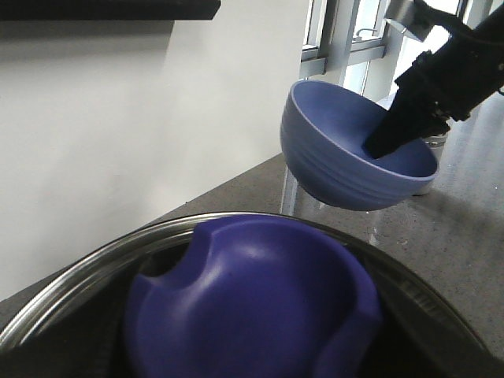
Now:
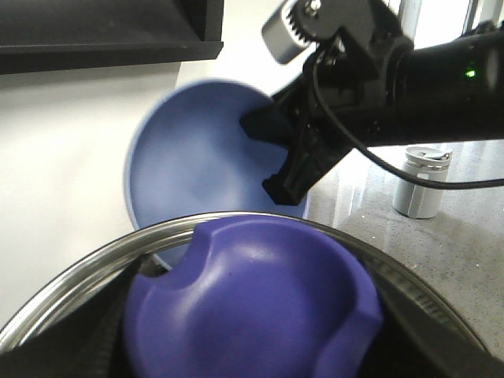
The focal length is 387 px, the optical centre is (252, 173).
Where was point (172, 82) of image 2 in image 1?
[163, 45]
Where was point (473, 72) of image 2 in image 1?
moved
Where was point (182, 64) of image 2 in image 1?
[175, 23]
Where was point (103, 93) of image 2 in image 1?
[90, 51]
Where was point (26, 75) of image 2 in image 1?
[5, 27]
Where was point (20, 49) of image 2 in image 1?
out of view
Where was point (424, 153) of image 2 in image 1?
hidden
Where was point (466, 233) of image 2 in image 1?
[459, 210]
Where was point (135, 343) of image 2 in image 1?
on the gripper
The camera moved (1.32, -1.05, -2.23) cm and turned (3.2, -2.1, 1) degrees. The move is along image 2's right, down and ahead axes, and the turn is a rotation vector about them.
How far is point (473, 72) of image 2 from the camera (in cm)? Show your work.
Match in image 1: it moved, so can't triangulate
Estimated depth ≈ 20.5 cm
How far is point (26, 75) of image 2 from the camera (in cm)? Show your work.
Match in image 1: (5, 27)
Lens distortion: small
Without the rotation = (5, 27) rotated by (-3.2, 2.1, -1) degrees = (27, 58)
Shift in y = 58 − 75 = -17 px
Pixels from centre = 58 − 173 = -115 px
Depth = (focal length × move down − pixels from centre × move ahead) / shift = (387 × (-1.05) − (-115) × (-2.23)) / (-17) = (-406.35 − 256.45) / (-17) = -662.8 / (-17) = 39.0 cm
